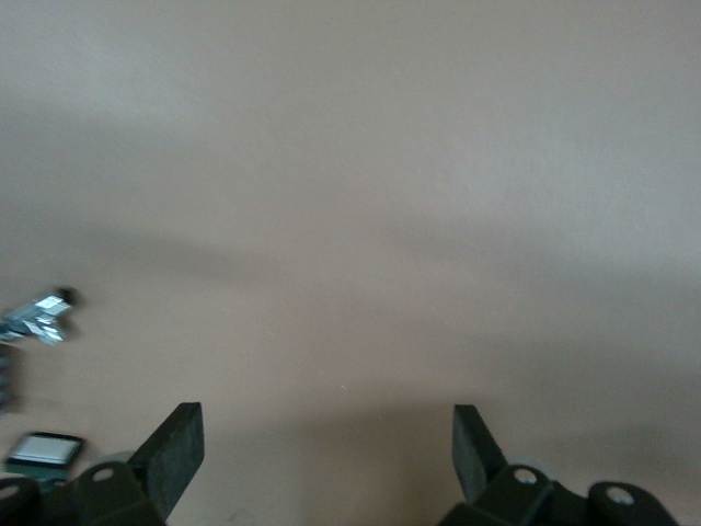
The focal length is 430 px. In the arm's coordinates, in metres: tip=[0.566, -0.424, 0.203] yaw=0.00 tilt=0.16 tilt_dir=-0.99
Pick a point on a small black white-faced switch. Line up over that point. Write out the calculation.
Small black white-faced switch: pixel (43, 449)
Spot straight below the gripper: (320, 287)
Error right in the picture ≈ -0.243 m
Error up in the picture ≈ -0.132 m
Picture right, in the arm's axes = (cos(yaw), sin(yaw)) = (cos(0.00), sin(0.00)) = (1.000, 0.000)
Picture up, in the arm's axes = (-sin(yaw), cos(yaw)) = (0.000, 1.000)
Move = error right × picture right + error up × picture up = -0.243 × (1.000, 0.000) + (-0.132) × (0.000, 1.000) = (-0.243, -0.132) m
Target = tip + move = (0.566, -0.424) + (-0.243, -0.132) = (0.323, -0.556) m
Distance to move = √((-0.243)² + (-0.132)²) = 0.277 m
Lined up to begin with (within 0.02 m)? 0.277 ≥ 0.02, so no
